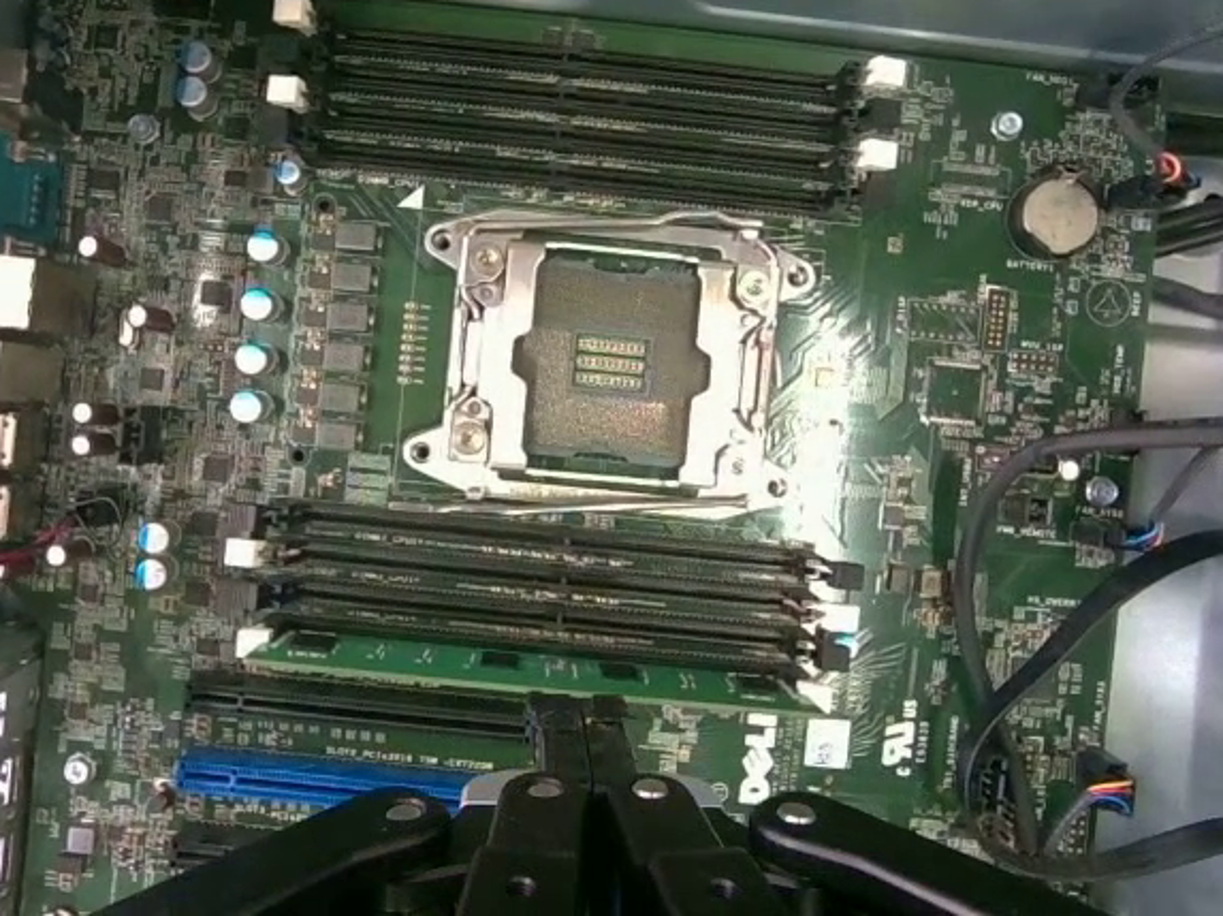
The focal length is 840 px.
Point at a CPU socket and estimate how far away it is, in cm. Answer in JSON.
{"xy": [609, 381], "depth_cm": 22.1}
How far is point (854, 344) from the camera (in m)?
0.22
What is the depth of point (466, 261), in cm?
21.9
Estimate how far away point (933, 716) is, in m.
0.22
